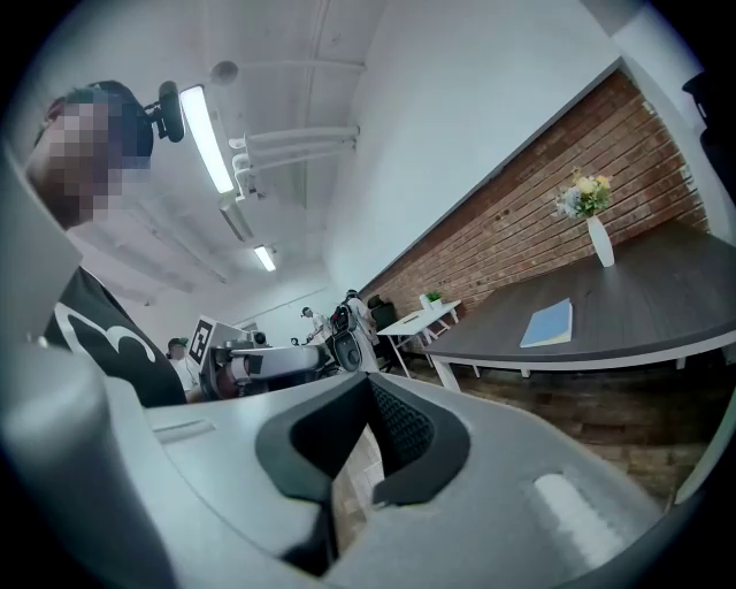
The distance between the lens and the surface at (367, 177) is 6 ft.
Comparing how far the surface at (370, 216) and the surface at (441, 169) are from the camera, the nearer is the surface at (441, 169).
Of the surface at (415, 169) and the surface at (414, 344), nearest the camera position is the surface at (415, 169).
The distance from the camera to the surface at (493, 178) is 3 ft.
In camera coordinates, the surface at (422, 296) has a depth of 6 ft.
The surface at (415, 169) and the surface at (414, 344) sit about 7 ft from each other.
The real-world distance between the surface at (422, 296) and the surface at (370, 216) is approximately 4 ft.
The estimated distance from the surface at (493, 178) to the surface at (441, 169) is 1 ft.
